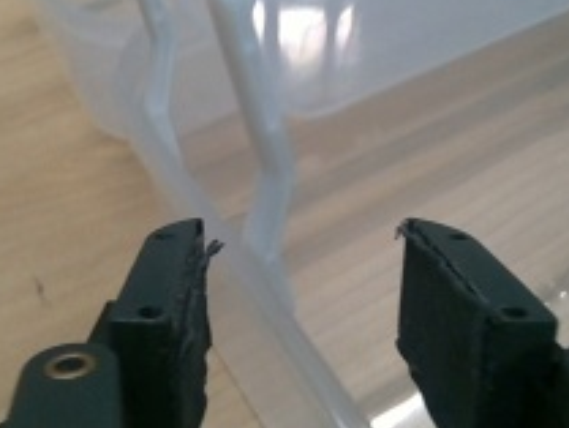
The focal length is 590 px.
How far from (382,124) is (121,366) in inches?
10.02

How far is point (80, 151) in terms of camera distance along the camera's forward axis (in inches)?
11.47

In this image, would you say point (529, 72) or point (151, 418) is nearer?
point (151, 418)

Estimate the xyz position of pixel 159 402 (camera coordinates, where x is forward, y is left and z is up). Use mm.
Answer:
(73, 16, -24)

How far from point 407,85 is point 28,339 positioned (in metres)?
0.229

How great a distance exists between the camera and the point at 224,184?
11.00 inches

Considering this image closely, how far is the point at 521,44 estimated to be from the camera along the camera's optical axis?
353mm

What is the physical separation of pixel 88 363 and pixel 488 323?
0.050 metres

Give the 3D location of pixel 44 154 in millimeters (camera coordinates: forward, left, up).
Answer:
(290, 120, 30)

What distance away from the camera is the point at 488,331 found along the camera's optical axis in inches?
3.00

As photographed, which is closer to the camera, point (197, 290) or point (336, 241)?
point (197, 290)

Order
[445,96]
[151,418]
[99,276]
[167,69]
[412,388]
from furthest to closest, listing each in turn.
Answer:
1. [445,96]
2. [99,276]
3. [412,388]
4. [167,69]
5. [151,418]

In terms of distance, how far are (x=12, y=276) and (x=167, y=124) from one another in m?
0.129

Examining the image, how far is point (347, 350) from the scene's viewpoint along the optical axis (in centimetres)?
22.7

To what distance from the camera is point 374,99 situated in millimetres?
320

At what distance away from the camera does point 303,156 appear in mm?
292

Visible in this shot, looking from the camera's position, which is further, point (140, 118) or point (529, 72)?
point (529, 72)

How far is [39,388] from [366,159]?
24.2cm

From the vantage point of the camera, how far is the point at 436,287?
3.58 inches

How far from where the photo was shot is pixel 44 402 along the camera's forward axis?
6.1 cm

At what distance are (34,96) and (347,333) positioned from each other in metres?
0.214

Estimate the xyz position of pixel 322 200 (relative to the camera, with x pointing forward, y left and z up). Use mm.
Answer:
(274, -17, 6)

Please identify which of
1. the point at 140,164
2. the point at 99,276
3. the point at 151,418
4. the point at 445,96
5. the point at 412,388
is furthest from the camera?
the point at 445,96
